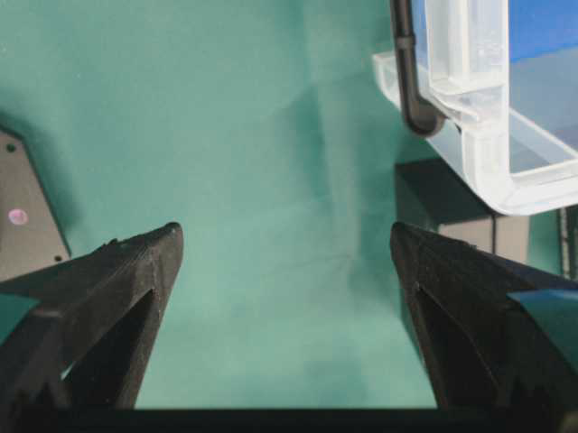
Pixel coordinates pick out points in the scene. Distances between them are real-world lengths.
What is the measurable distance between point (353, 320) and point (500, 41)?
0.977ft

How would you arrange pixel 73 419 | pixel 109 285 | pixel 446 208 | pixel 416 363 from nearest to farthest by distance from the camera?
pixel 73 419 → pixel 109 285 → pixel 446 208 → pixel 416 363

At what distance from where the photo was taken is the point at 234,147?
0.38 metres

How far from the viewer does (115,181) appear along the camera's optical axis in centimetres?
38.1

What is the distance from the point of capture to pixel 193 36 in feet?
1.13

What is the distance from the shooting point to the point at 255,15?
0.34 meters

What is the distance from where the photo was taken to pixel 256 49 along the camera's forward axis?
13.93 inches

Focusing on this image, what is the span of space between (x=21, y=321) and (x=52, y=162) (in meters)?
0.30

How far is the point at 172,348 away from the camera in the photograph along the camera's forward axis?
1.477 feet

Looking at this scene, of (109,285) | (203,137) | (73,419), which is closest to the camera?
(73,419)

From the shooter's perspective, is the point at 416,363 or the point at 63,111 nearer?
the point at 63,111

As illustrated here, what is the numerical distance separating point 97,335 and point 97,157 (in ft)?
0.92

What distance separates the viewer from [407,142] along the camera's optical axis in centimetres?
39.8

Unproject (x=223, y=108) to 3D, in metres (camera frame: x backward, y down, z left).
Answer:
(-0.368, -0.066, 0.036)

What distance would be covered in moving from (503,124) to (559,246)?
0.28 m

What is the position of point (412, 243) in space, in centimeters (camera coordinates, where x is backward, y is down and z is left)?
(-13.9, 0.8, -3.2)

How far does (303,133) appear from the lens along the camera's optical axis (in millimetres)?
383

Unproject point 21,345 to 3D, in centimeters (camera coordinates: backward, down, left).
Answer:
(-9.0, 2.1, 4.1)

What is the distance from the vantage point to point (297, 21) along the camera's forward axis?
13.77 inches

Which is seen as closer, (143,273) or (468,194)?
(143,273)

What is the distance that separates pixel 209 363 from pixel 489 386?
36.4cm

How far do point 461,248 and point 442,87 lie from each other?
4.09 inches

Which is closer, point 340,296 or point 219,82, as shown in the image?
point 219,82
